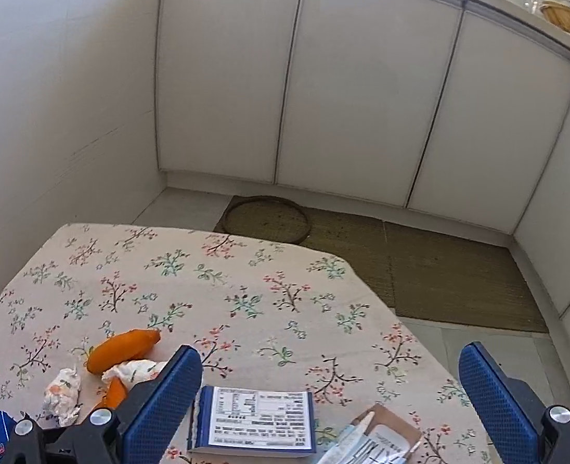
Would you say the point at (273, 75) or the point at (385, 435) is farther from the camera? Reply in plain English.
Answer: The point at (273, 75) is the farther one.
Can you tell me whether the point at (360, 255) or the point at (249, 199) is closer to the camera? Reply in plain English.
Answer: Should be the point at (360, 255).
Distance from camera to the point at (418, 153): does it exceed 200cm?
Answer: No
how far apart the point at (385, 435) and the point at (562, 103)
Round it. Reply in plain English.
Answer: Best guess: 98cm.
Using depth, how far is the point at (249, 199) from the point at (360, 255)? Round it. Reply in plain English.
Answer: I'd say 40cm.
